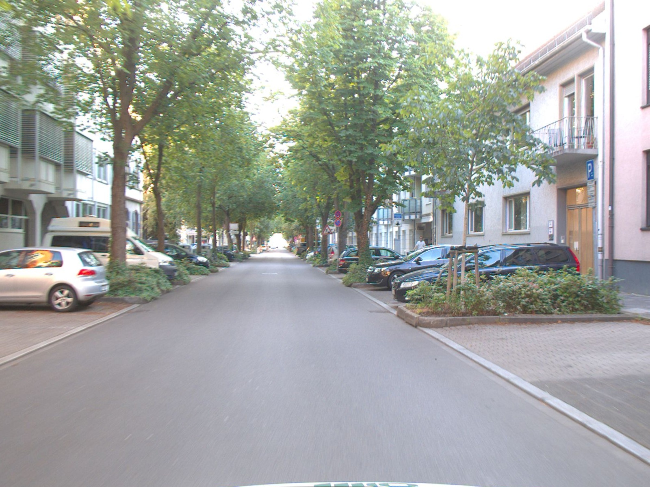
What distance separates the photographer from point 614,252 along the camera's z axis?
18261 mm

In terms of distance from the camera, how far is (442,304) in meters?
14.8

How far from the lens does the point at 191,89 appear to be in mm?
21039

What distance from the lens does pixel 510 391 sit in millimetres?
7210

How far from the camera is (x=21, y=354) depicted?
9837 mm

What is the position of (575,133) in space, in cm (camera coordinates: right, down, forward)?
(802, -337, 2093)

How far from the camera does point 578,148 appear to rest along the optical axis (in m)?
19.4

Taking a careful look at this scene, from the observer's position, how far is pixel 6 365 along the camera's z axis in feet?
30.1

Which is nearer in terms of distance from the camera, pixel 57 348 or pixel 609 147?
pixel 57 348

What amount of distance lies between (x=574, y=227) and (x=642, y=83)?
234 inches

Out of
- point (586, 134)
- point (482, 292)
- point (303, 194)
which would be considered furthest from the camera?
point (303, 194)

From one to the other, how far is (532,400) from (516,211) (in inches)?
920

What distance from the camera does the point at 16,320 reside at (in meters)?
14.1

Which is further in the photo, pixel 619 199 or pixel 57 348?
pixel 619 199

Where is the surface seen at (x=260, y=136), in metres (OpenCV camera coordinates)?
(-3.35, -5.28, 34.02)

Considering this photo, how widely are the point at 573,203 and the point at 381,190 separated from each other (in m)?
6.77

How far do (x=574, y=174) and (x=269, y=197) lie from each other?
47.8 metres

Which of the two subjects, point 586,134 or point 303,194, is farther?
point 303,194

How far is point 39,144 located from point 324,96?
11228mm

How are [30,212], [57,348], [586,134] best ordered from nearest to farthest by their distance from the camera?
[57,348]
[586,134]
[30,212]

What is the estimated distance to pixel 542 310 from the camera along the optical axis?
527 inches

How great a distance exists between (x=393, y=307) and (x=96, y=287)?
24.4 feet

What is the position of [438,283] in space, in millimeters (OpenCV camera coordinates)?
(2627, 897, 15220)
